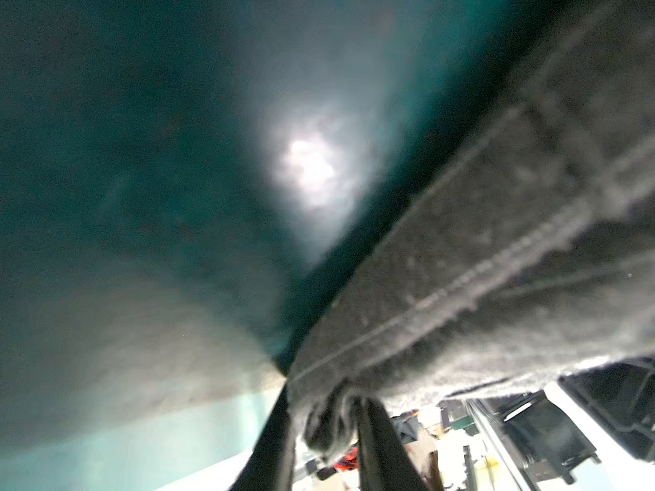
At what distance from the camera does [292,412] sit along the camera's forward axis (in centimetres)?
7.8

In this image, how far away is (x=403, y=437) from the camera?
0.744 m

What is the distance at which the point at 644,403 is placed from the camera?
18.7 centimetres

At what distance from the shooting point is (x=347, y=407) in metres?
0.079

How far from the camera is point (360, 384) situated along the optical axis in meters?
0.072

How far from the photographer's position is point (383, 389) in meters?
0.069

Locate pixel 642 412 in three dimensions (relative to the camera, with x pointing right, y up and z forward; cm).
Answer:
(21.1, -10.5, 18.6)

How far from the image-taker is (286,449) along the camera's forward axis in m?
0.071

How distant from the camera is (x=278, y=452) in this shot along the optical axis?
66 millimetres

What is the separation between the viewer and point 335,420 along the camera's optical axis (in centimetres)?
8.0
